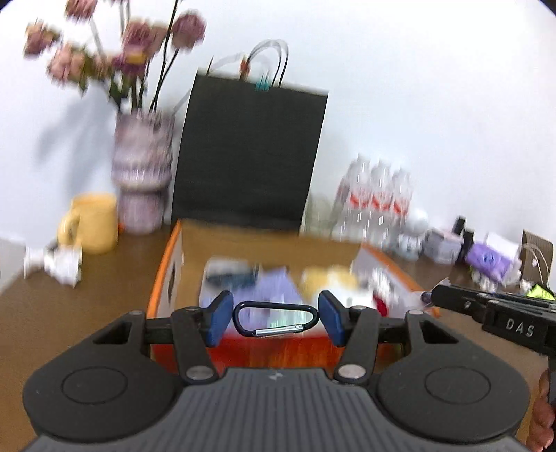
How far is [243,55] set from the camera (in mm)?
468

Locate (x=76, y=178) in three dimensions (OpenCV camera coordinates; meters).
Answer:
(-0.514, -0.140, 0.511)

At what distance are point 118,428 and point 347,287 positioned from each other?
305 mm

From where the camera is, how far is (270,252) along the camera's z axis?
43.1cm

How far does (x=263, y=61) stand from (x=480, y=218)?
2.808 ft

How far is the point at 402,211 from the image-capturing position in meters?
0.60

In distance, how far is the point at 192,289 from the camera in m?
0.35

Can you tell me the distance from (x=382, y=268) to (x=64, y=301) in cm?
47.8

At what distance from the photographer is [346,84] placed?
1.709 feet

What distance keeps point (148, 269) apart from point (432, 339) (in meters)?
0.39

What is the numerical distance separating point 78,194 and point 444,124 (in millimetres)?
1016

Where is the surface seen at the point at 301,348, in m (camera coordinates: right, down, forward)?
(0.023, 0.106, 0.222)

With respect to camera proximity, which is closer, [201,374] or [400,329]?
[201,374]

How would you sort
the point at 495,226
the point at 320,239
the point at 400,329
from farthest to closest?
the point at 495,226
the point at 320,239
the point at 400,329

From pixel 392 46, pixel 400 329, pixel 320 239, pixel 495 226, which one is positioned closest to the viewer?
pixel 400 329

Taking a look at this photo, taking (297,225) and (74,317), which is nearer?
(74,317)

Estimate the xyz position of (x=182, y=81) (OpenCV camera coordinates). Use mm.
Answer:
(-207, -332, 473)

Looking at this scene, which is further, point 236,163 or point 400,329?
point 236,163

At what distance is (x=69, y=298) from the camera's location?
0.842ft

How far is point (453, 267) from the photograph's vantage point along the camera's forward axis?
2.084 ft

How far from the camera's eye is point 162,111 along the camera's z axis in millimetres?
491

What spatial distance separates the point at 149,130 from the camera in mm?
402

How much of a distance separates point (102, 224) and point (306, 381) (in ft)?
1.45
